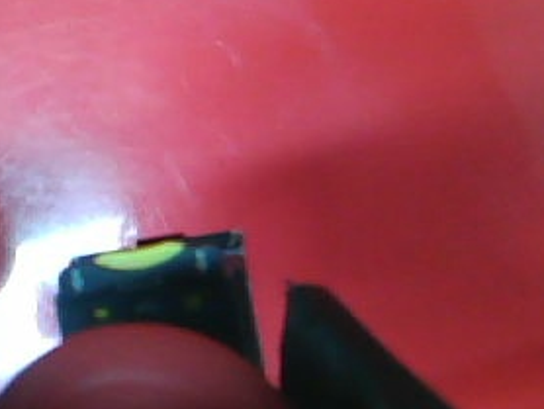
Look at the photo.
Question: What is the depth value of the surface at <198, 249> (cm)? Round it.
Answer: 11cm

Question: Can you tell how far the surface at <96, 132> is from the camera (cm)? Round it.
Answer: 25cm

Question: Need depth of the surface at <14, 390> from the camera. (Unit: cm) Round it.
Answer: 10cm

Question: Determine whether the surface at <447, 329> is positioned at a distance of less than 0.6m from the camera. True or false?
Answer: true

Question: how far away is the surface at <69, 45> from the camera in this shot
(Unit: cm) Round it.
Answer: 25cm

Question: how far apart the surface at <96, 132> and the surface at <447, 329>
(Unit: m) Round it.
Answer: 0.10m

